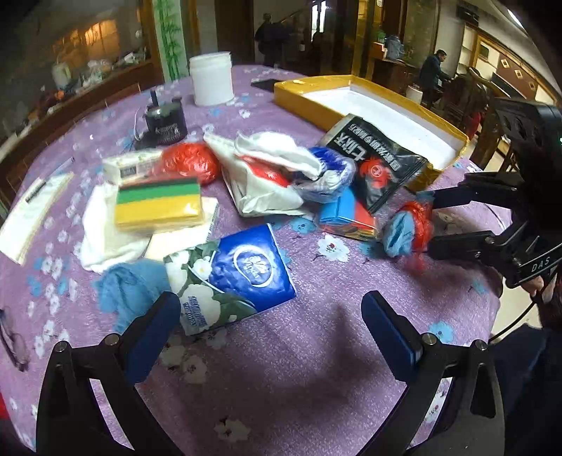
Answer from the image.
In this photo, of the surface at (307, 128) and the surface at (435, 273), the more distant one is the surface at (307, 128).
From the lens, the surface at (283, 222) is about seven inches away.
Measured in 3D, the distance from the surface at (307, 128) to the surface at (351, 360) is twelve inches.
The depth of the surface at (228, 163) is seven inches.
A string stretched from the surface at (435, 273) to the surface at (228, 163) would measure eight inches.
